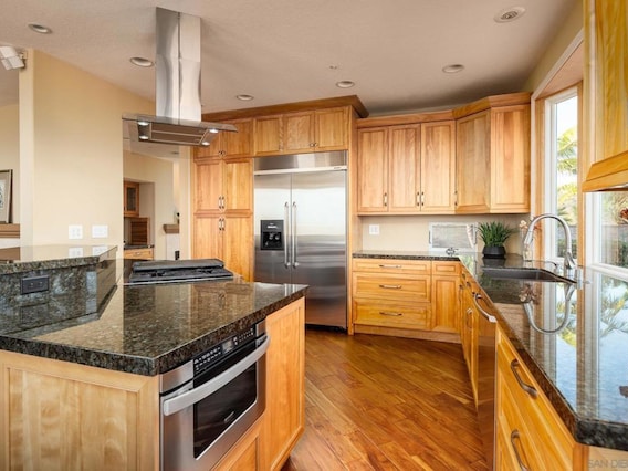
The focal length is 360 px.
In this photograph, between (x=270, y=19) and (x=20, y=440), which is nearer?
(x=20, y=440)

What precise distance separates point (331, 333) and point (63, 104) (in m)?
3.31

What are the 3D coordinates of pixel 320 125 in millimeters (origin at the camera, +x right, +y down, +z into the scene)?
(68, -1210, 3931)

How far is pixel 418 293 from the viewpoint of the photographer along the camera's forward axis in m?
3.59

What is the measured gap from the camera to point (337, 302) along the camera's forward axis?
3.91 meters

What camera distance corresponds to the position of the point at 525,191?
3.26 metres

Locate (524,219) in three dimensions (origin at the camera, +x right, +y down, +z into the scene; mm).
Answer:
(2054, -156, 3471)

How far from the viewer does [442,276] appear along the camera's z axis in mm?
3505

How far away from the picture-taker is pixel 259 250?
4160 millimetres

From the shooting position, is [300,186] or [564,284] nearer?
[564,284]

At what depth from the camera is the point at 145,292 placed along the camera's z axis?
1.65 m

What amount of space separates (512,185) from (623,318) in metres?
2.46

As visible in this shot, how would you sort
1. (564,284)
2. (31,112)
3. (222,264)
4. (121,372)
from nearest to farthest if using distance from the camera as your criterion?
(121,372)
(564,284)
(222,264)
(31,112)

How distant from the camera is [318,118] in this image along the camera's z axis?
3.94 metres

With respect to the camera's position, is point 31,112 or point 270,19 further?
point 31,112

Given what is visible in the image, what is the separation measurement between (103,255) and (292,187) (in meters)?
2.60

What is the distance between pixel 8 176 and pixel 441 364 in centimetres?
515

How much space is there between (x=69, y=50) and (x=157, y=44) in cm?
106

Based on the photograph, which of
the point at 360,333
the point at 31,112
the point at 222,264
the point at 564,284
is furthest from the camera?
the point at 360,333

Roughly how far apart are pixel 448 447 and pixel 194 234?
358 centimetres

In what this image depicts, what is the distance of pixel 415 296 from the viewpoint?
3601mm

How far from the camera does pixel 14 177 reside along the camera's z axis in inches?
166

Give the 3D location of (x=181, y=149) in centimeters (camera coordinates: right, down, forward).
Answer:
(-139, -91, 379)
